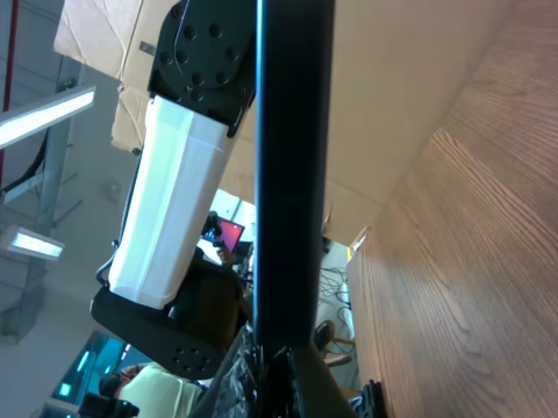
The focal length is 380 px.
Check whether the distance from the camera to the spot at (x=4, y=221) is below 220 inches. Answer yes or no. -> Yes.
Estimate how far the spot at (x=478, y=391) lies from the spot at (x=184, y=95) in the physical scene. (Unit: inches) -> That's roughly 17 inches.
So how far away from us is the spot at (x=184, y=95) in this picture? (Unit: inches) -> 9 inches or so.
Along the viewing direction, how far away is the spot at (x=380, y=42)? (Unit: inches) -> Around 31 inches.
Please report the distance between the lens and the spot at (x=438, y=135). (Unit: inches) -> The depth is 31 inches.
